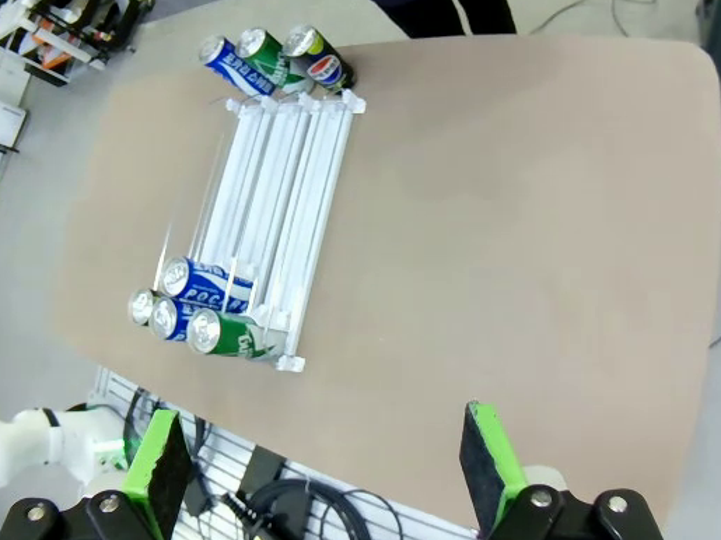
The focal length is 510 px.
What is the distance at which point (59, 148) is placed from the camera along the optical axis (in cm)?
287.1

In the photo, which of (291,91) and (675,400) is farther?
(291,91)

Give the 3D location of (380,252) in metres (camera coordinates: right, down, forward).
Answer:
(0.024, -0.021, 0.626)

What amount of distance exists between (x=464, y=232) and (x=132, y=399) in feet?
2.561

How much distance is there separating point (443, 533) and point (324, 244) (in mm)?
441

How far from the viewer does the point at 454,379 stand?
552mm

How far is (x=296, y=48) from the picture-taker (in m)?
0.610

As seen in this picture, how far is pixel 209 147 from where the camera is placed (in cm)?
82.2

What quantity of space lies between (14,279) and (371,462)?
3.212 m

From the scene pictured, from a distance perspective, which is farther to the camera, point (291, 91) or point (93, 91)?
point (93, 91)

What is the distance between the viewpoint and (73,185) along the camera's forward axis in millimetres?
2651

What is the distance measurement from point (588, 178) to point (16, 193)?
12.525 feet

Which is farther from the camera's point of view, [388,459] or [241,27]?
[241,27]

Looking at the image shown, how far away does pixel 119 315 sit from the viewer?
2.807 feet

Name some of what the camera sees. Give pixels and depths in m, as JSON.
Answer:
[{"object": "table", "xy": [560, 189], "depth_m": 0.534}]

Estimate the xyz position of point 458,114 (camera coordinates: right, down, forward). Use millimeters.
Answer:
(124, -194, 610)

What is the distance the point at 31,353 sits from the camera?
255.2 cm

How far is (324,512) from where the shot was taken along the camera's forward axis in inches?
29.29
